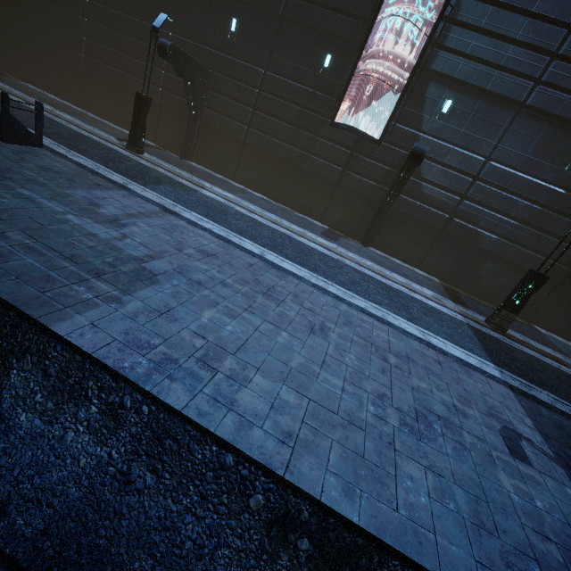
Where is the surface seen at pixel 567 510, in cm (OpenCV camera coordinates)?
(396, 316, 400)

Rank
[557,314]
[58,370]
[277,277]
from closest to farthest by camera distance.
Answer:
[58,370] < [277,277] < [557,314]

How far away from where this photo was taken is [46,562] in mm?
2475

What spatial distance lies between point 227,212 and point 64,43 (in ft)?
61.7

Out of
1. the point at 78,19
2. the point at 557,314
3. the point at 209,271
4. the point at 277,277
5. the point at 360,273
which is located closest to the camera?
the point at 209,271

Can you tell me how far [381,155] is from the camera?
47.8 feet

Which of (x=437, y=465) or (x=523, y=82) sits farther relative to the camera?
(x=523, y=82)

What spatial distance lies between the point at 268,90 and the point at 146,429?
17126mm

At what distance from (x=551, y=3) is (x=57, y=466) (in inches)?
788

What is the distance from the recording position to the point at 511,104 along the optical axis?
41.4 ft

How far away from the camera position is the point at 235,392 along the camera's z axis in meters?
3.56

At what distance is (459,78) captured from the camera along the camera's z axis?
41.8 feet

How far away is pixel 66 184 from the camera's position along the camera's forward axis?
7.18 meters

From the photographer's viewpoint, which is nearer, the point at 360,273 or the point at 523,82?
the point at 360,273

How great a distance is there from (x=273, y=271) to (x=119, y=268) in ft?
11.8

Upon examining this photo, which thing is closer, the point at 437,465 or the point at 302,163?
the point at 437,465

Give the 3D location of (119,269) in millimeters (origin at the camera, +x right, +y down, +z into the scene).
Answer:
(-2826, -267, 4875)

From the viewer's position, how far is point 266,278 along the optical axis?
688 cm

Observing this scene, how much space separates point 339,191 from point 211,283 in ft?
40.3

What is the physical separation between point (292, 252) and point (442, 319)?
5.48m

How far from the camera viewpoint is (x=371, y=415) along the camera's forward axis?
4148 mm

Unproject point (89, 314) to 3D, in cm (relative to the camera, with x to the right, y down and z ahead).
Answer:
(-257, 38, 374)

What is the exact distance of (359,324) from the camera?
263 inches
